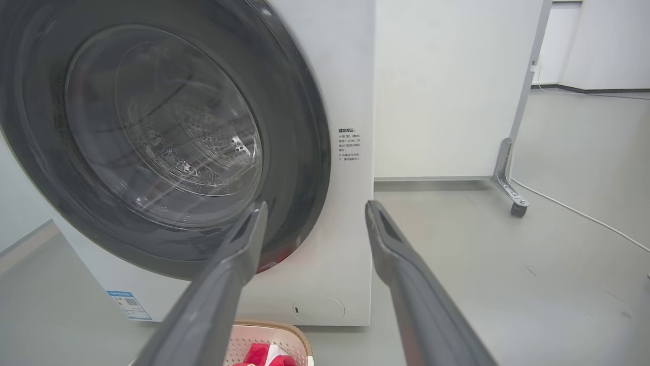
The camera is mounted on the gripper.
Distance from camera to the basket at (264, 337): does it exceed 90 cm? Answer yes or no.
No
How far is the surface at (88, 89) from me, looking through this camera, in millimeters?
344 mm
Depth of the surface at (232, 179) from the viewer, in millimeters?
435 mm
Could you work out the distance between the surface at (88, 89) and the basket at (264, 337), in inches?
19 in
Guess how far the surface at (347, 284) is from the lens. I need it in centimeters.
49 cm
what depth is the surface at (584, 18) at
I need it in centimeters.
216 cm
